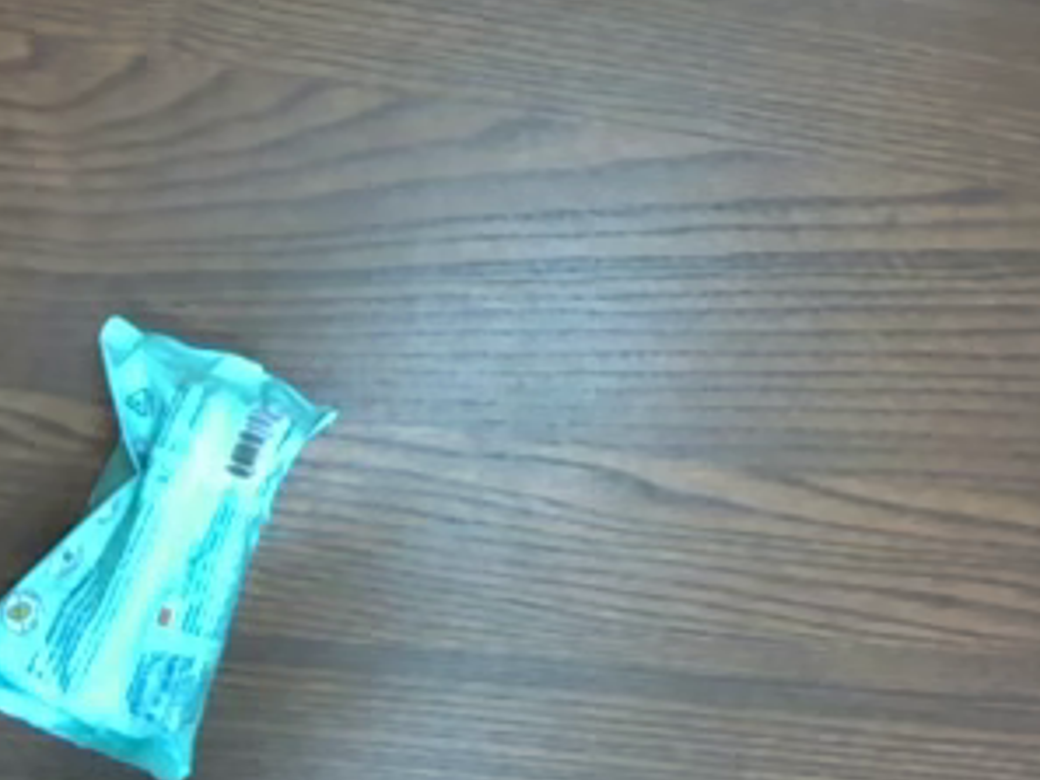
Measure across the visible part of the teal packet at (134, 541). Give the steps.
True size ≈ 12.2 cm
Endpoints: (54, 733), (214, 352)
Size in the image = sqrt((214 - 54)^2 + (733 - 352)^2) = 413 px
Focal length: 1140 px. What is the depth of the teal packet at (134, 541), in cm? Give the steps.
Depth = focal length * true size / size in the image = 1140 * 12.2 / 413 = 33.7 cm
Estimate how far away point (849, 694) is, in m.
0.406
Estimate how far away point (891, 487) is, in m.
0.422
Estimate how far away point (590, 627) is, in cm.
39.5
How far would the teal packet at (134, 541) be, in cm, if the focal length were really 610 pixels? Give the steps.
Depth = focal length * true size / size in the image = 610 * 12.2 / 413 = 18.0 cm
